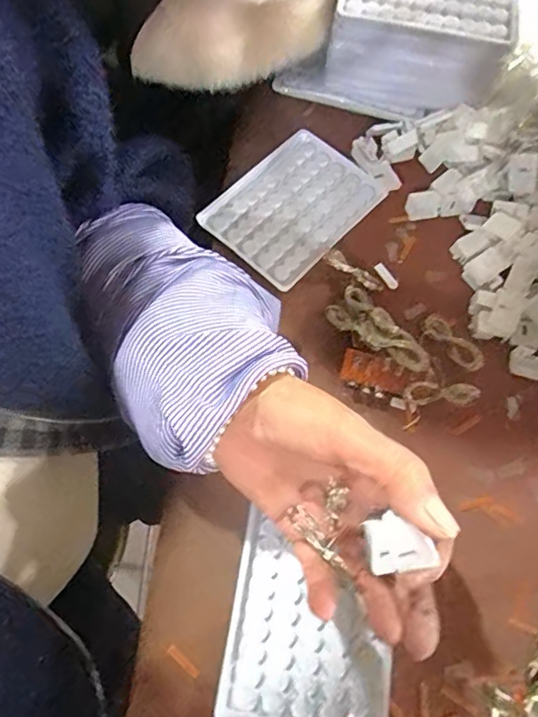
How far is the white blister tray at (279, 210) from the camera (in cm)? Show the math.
Endpoints: (240, 259), (347, 157)
True size ~ 11.7 cm
Apparent size = sqrt((347 - 240)**2 + (259 - 157)**2) = 148 px
Focal length ~ 530 px
Distance = focal length * true size / apparent size = 530 * 11.7 / 148 = 41.9 cm
